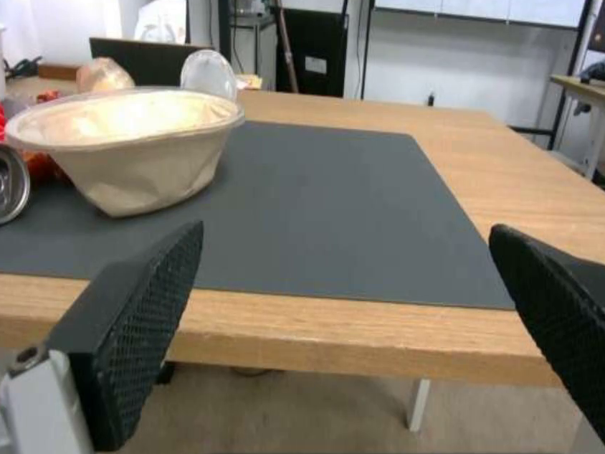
farther from camera: pixel <320, 277> or pixel <542, 402>?
pixel <542, 402>

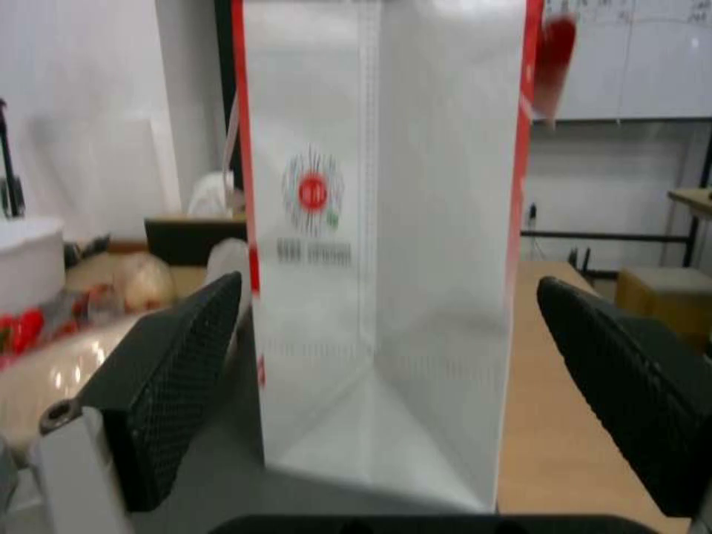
farther from camera: pixel <639, 96> or pixel <275, 475>?
pixel <639, 96>

